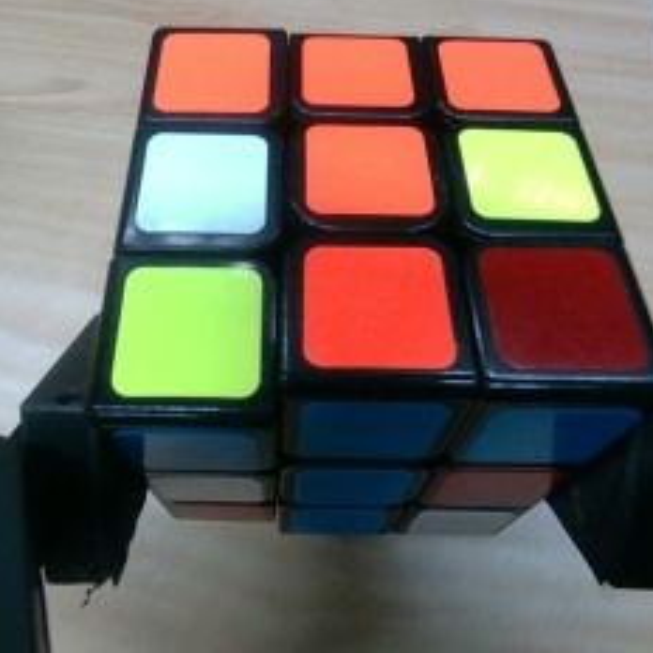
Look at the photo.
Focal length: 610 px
The real width of the multicoloured puzzle cube is roughly 5.3 centimetres.
Relative to the camera, the multicoloured puzzle cube sits at a depth of 5.7 centimetres.
